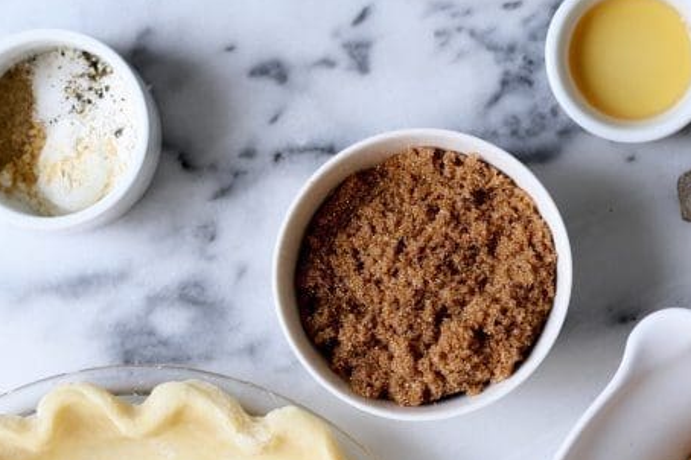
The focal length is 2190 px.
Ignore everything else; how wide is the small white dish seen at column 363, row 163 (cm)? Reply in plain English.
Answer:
The width of the small white dish seen at column 363, row 163 is 11.1 cm.
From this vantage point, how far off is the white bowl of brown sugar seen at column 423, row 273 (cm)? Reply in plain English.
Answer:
The range from the camera to the white bowl of brown sugar seen at column 423, row 273 is 81.0 cm.
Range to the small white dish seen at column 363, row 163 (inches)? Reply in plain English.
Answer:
The small white dish seen at column 363, row 163 is at a depth of 32.5 in.
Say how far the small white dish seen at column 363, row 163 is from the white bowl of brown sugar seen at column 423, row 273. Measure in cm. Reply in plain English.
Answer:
From the small white dish seen at column 363, row 163 to the white bowl of brown sugar seen at column 423, row 273 it is 4.9 cm.
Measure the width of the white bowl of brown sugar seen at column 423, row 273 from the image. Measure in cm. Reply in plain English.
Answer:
Edge to edge, the white bowl of brown sugar seen at column 423, row 273 spans 11.1 cm.
